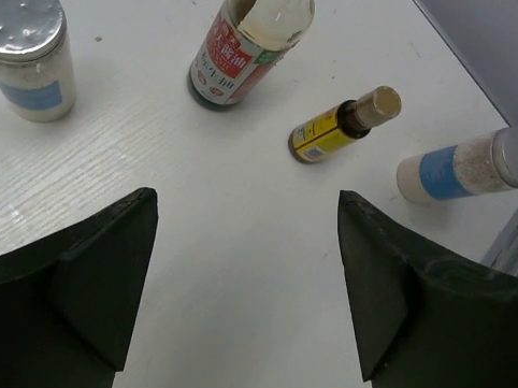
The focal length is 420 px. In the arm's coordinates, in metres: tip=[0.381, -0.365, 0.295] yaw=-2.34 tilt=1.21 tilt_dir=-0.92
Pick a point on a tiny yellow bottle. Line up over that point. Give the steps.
Tiny yellow bottle: at (339, 128)
Where the gripper would land: (148, 246)
Error right in the picture ~ 0.146 m
Error up in the picture ~ 0.101 m
Picture right, in the arm's axes = (cos(yaw), sin(yaw)) = (cos(-2.34), sin(-2.34)) = (-0.696, -0.718)
Picture up, in the arm's axes = (-sin(yaw), cos(yaw)) = (0.718, -0.696)
Move = error right * picture right + error up * picture up = 0.146 * (-0.696, -0.718) + 0.101 * (0.718, -0.696) = (-0.029, -0.175) m
New position = tip + move = (0.381, -0.365) + (-0.029, -0.175) = (0.352, -0.540) m
Length of the move = sqrt((-0.029)**2 + (-0.175)**2) = 0.177 m
Lined up to begin with (within 0.02 m)? 0.177 >= 0.02, so no
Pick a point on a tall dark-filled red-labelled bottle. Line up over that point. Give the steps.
Tall dark-filled red-labelled bottle: at (259, 17)
Where the gripper would land: (148, 246)
Error right in the picture ~ 0.042 m
Error up in the picture ~ 0.145 m
Picture right, in the arm's axes = (cos(yaw), sin(yaw)) = (cos(-2.34), sin(-2.34)) = (-0.696, -0.718)
Picture up, in the arm's axes = (-sin(yaw), cos(yaw)) = (0.718, -0.696)
Move = error right * picture right + error up * picture up = 0.042 * (-0.696, -0.718) + 0.145 * (0.718, -0.696) = (0.075, -0.131) m
New position = tip + move = (0.381, -0.365) + (0.075, -0.131) = (0.456, -0.496) m
Length of the move = sqrt(0.075**2 + (-0.131)**2) = 0.151 m
Lined up to begin with (within 0.02 m)? 0.151 >= 0.02, so no
